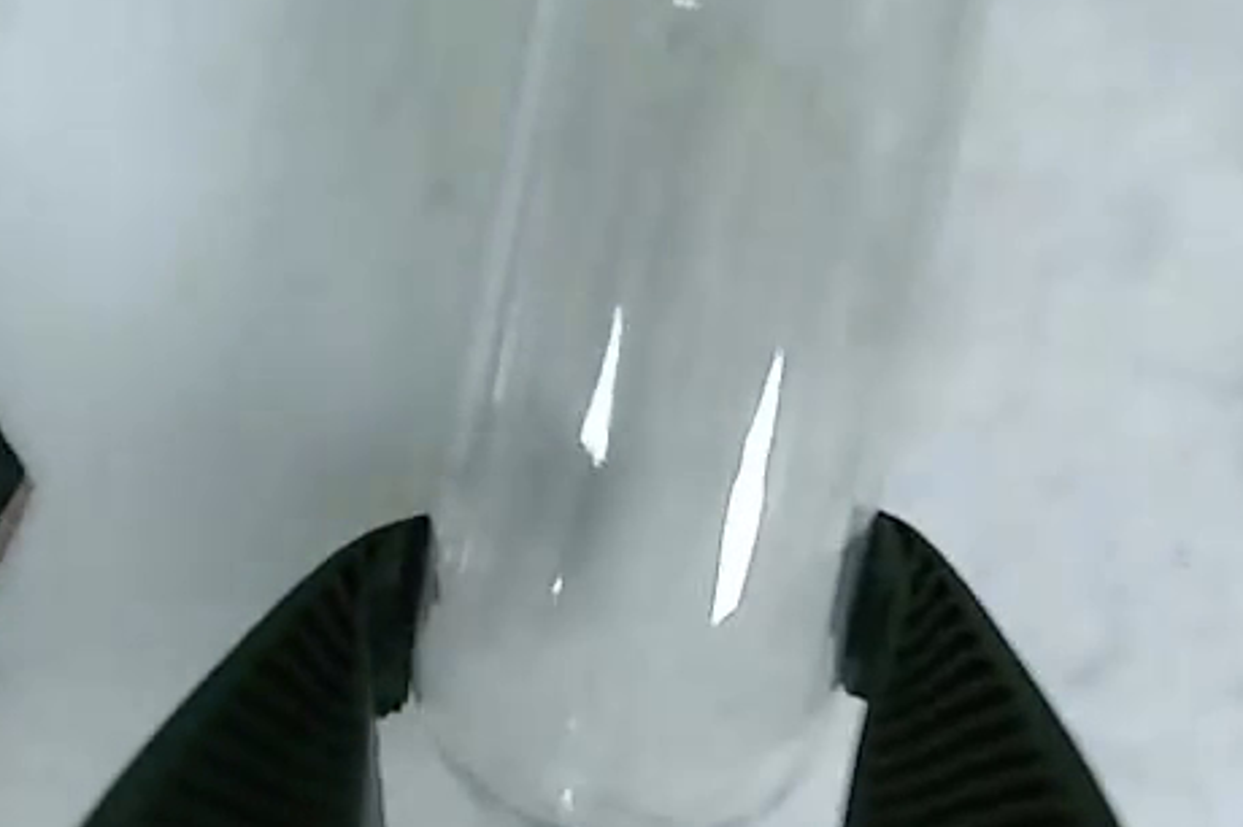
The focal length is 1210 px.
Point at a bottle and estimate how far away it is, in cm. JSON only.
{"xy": [733, 128], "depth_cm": 14.7}
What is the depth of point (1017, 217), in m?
0.152
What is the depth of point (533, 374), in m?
0.151
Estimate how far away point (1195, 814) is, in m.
0.158
